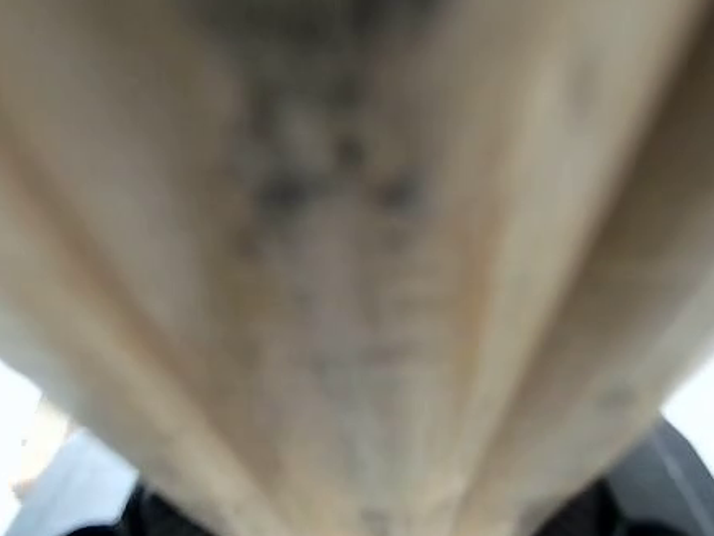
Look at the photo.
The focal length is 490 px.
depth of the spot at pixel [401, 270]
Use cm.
Approximately 3.7cm.

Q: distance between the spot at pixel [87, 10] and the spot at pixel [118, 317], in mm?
22mm or so.

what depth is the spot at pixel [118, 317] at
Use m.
0.041m.

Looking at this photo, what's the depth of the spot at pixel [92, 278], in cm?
Close to 3.9cm.

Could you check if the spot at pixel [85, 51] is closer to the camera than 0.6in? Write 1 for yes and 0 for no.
0

